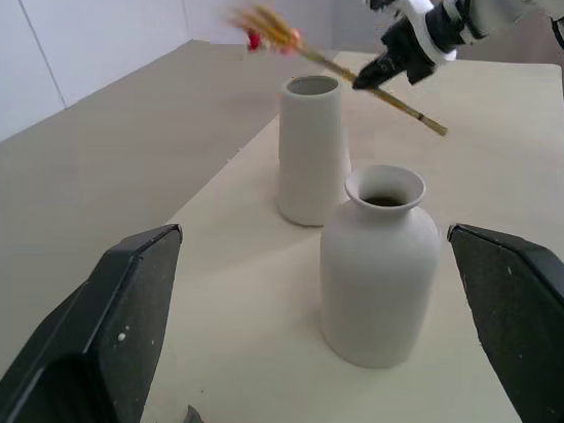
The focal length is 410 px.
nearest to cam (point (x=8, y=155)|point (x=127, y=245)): point (x=127, y=245)
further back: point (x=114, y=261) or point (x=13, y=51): point (x=13, y=51)
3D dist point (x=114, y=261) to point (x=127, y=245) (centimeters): 0.8
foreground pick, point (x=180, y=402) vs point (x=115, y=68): point (x=180, y=402)
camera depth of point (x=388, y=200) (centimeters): 25.6
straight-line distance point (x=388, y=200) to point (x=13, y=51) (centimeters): 62.7
